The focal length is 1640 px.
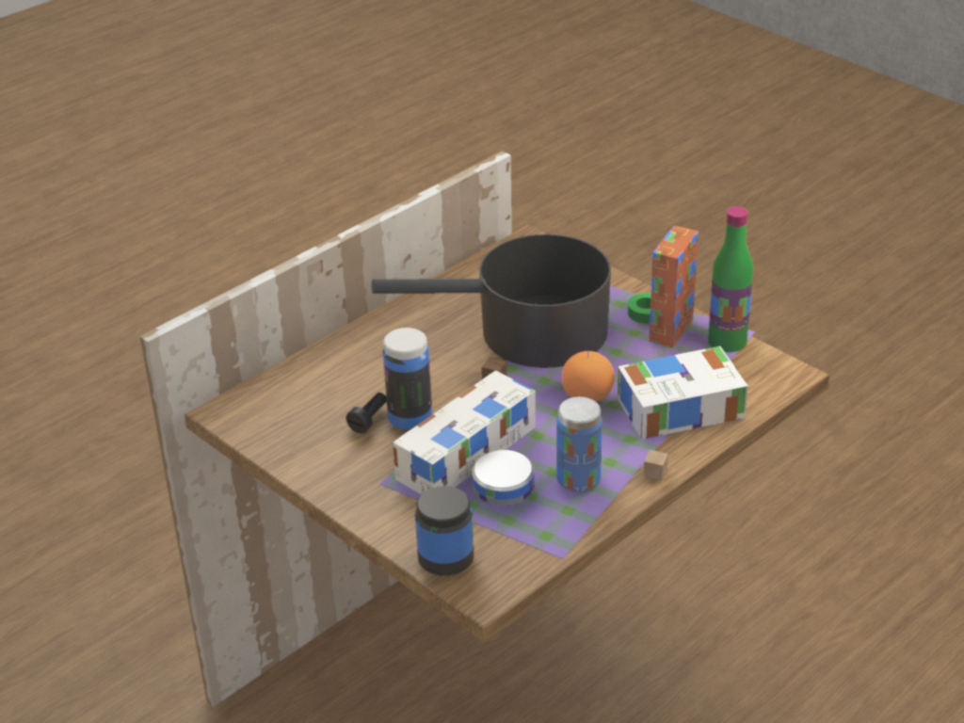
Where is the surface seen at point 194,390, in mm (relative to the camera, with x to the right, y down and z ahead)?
(-434, 43, 2476)

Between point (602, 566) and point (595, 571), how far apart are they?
2.0 cm

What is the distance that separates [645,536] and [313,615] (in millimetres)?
662

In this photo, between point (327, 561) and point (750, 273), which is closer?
point (750, 273)

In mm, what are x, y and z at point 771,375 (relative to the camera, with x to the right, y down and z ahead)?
(432, 20, 2449)

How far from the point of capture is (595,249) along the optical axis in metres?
2.531

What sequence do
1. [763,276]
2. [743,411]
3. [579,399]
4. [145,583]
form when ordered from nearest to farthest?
[579,399]
[743,411]
[145,583]
[763,276]

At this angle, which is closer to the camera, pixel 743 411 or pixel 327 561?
pixel 743 411

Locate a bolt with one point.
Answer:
(364, 413)

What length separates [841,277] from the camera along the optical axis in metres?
3.847

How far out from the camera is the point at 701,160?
4.307m

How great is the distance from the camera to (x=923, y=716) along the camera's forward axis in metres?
2.767

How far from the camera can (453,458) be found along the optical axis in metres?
2.227

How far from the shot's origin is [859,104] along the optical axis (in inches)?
178.67

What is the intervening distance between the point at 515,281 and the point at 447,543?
639 millimetres

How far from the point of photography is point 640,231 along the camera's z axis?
403.4 centimetres

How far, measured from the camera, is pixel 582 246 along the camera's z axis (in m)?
2.551

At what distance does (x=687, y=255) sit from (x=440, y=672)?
35.64 inches
